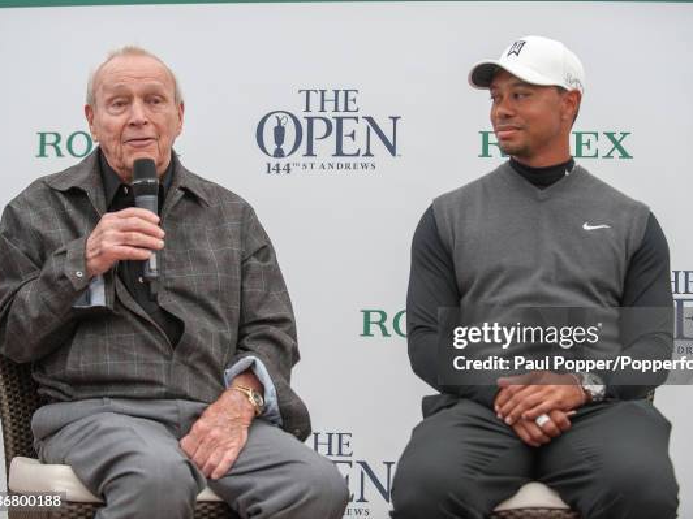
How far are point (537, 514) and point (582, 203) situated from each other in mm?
923

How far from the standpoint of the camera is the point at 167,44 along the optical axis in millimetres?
4322

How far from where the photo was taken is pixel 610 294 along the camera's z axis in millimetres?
2981

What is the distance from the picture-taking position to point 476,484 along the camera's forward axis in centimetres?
265

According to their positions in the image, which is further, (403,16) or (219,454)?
(403,16)

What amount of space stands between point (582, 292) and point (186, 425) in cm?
113

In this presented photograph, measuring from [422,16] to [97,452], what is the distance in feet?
7.63

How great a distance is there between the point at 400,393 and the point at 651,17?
1769mm

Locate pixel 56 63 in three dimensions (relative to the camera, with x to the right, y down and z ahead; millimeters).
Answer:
(-1166, -791, 4346)

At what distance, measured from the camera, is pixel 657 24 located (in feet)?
13.7

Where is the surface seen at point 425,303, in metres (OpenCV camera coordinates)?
(0.22, 0.12, 3.03)

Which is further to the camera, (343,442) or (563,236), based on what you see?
(343,442)

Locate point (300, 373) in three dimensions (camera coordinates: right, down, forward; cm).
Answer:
(-18, 45, 419)

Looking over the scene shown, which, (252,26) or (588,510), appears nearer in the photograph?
(588,510)

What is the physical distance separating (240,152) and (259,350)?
147 cm

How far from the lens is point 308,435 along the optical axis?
3.10m

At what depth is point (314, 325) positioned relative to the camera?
4.20 m

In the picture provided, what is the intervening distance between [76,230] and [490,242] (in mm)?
1140

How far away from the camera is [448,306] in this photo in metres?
3.02

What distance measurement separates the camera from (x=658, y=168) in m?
4.15

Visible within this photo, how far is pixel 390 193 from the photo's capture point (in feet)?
13.8
